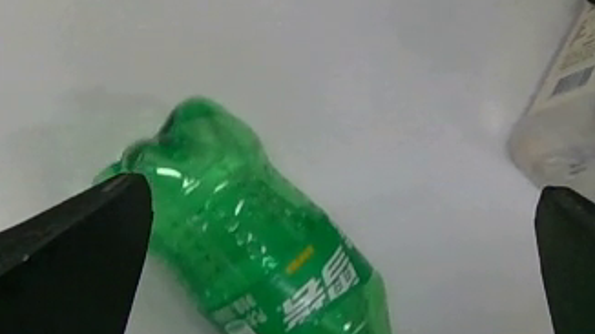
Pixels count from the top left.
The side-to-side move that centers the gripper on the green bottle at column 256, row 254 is 1.3 inches left.
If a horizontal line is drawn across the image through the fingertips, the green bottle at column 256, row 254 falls below it.
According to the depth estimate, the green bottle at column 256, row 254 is 9.9 inches from the camera.
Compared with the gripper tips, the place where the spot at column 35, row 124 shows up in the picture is higher.
